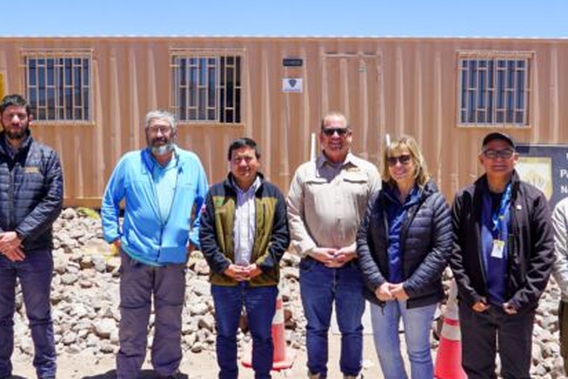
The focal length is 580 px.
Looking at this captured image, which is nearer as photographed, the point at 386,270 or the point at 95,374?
the point at 386,270

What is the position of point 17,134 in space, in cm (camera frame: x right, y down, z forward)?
(-192, -40, 437)

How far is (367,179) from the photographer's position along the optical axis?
4045mm

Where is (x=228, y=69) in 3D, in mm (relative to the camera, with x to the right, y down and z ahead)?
(-851, -1846, 9026)

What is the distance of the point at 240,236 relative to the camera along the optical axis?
13.7 ft

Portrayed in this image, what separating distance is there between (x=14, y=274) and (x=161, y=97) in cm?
517

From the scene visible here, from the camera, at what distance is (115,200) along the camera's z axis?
4.46m

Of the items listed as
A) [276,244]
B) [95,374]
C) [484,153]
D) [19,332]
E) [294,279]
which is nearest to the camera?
[484,153]

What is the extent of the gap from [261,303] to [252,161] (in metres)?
1.01

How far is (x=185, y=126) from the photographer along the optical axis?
9.22 metres

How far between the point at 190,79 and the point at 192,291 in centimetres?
377

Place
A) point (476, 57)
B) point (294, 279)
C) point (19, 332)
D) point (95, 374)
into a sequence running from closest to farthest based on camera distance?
point (95, 374) → point (19, 332) → point (294, 279) → point (476, 57)

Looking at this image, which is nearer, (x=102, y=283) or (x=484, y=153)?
(x=484, y=153)

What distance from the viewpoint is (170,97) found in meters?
9.18

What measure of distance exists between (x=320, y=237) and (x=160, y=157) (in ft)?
4.45

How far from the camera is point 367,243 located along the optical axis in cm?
380

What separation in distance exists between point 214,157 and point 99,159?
1.83 meters

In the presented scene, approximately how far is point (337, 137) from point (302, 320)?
291 cm

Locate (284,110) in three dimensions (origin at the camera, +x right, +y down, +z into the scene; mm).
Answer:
(16, -1211, 8980)

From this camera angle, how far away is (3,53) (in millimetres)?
9507

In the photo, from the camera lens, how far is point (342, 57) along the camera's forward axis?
8.80 m

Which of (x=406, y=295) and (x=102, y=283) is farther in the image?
(x=102, y=283)

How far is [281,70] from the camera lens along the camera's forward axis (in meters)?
8.93
